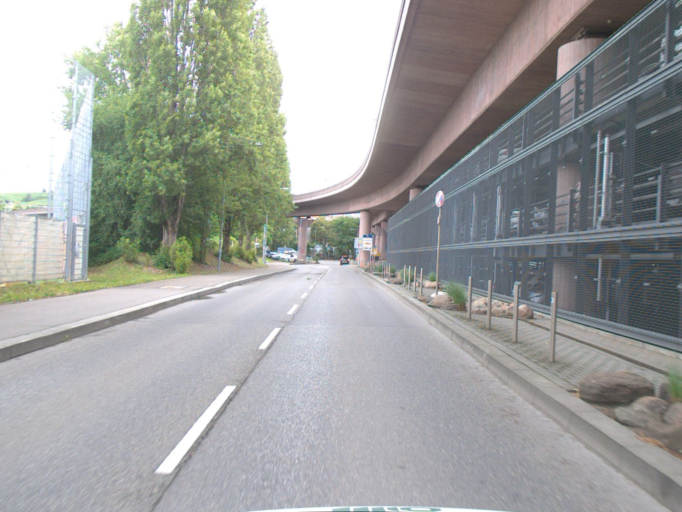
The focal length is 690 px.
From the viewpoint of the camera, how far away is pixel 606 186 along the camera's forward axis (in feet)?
47.7

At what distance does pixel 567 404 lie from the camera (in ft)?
21.0

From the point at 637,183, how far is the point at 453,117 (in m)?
28.6

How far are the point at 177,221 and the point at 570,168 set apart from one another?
25.8 meters

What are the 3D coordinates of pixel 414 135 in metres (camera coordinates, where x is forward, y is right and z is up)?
(54.76, 5.85, 9.11)

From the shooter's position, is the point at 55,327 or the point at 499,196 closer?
the point at 55,327

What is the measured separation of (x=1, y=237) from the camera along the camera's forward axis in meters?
20.0

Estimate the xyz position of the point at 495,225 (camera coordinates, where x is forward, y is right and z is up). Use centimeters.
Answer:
(2496, 564, 107)

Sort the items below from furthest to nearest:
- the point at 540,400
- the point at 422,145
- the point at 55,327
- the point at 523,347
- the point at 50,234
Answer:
1. the point at 422,145
2. the point at 50,234
3. the point at 55,327
4. the point at 523,347
5. the point at 540,400

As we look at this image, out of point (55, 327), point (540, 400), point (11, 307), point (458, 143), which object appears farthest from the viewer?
point (458, 143)

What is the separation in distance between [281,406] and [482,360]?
4.03m

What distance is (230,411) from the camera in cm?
662

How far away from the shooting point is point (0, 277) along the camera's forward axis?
2009 cm

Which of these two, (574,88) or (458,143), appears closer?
(574,88)

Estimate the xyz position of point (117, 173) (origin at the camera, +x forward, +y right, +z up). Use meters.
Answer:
(40.33, -13.01, 4.62)

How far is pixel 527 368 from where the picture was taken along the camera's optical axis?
8.25 meters

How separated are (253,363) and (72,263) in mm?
17851

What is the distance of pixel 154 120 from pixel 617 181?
28033 mm

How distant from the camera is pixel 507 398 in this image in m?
7.43

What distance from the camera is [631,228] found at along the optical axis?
516 inches

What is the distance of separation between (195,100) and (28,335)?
90.1 feet

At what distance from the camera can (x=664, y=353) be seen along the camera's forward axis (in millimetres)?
11185

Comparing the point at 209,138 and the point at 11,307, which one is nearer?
the point at 11,307
